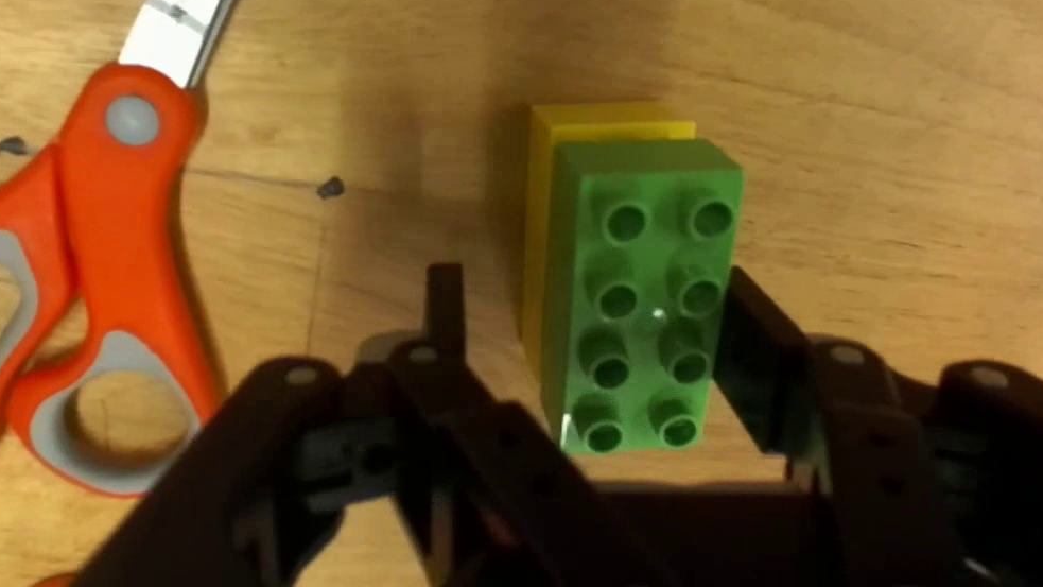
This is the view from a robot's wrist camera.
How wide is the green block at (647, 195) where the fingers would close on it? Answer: 34 millimeters
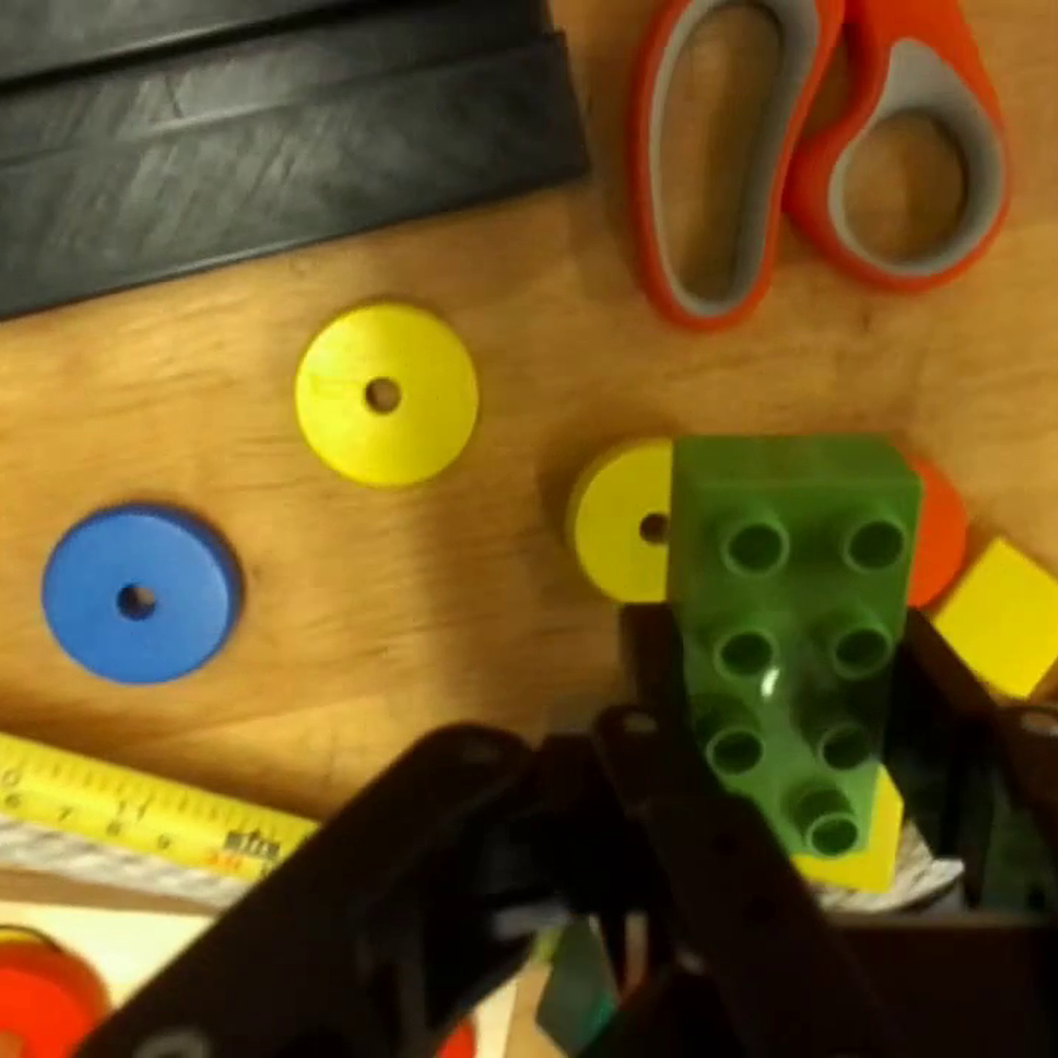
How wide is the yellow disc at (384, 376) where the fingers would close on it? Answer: 36 millimeters
